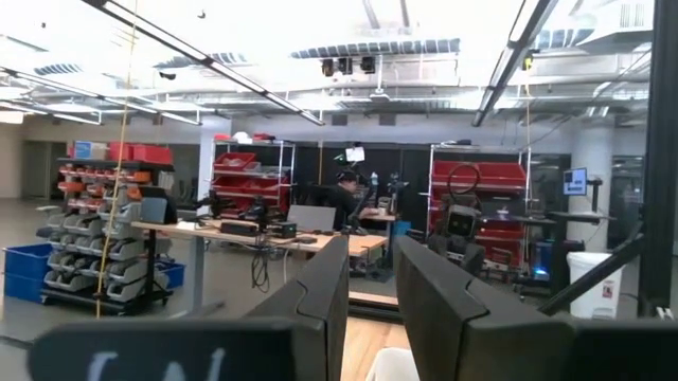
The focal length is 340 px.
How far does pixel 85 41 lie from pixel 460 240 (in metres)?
4.984

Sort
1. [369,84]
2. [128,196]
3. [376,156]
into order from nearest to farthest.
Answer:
[128,196]
[369,84]
[376,156]

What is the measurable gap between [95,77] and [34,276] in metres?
3.129

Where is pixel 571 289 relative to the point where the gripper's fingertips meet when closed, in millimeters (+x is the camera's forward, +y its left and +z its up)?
(553, -438, -169)

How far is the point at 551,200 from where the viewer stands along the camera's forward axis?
391.7 cm

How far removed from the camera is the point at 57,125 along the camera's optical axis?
198.36 inches

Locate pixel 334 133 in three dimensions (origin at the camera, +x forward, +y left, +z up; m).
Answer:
(5.123, 0.114, 0.889)

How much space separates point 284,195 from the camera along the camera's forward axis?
195.72 inches

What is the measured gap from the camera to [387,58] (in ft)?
14.147

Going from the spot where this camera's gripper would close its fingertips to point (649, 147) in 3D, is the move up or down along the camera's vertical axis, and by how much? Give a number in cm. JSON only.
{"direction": "up", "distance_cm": 10.6}

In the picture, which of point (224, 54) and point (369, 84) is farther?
point (369, 84)

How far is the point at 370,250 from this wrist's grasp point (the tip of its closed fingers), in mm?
1948

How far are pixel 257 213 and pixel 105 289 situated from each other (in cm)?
145.0

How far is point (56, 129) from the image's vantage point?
5.034m

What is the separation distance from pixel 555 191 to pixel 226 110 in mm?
4706

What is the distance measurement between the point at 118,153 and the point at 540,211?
416.8 centimetres

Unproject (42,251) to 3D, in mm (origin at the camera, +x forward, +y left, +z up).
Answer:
(2989, 2634, -511)

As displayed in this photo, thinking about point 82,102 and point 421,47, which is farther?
point 82,102

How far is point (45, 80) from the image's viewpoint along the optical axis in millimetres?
4493

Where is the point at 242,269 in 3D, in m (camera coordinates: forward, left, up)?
(4.189, 1.221, -0.929)

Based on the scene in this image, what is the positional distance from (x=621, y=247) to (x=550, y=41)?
334.8 centimetres

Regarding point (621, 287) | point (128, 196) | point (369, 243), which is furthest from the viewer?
point (621, 287)

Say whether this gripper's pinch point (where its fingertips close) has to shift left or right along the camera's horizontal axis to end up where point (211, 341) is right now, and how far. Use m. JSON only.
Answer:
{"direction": "left", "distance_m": 0.024}

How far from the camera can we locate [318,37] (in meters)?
3.782

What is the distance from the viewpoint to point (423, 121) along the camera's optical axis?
15.989ft

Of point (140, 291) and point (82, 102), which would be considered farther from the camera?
point (82, 102)

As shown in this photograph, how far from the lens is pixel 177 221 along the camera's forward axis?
2534 mm
